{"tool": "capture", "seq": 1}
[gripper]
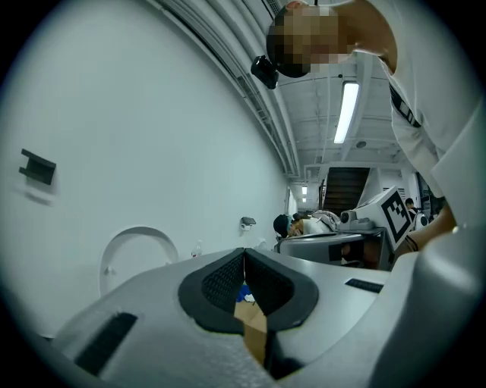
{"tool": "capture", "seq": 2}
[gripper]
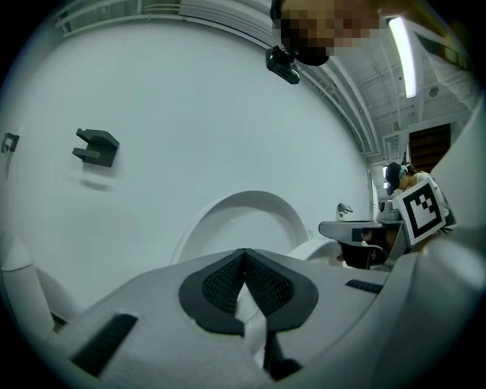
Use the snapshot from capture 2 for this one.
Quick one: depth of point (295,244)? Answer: Its depth is about 29.2 cm.
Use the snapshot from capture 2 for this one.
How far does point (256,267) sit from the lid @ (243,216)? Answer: ~15.4 cm
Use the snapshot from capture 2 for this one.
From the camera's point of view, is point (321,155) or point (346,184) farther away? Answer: Probably point (346,184).
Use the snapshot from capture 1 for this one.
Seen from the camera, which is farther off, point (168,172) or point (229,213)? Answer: Point (229,213), it's more distant.
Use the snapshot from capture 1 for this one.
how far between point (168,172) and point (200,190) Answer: It comes to 28.3 cm.
